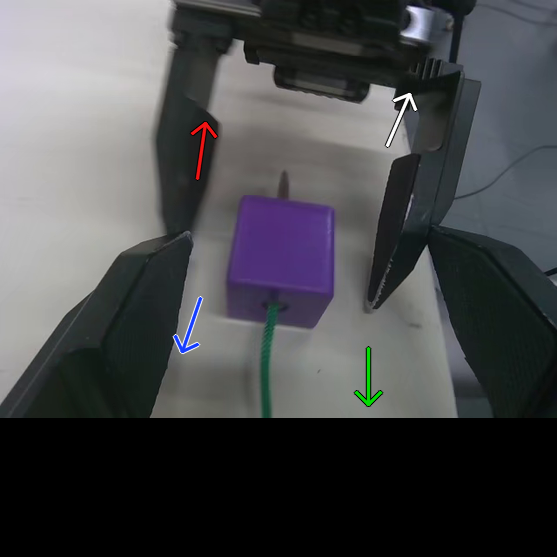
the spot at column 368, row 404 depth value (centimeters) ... 10
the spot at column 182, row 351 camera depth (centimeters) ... 10
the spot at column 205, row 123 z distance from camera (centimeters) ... 11
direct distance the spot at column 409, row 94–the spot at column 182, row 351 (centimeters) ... 11
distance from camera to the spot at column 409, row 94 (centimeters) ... 12
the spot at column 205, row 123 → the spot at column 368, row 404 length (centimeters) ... 10
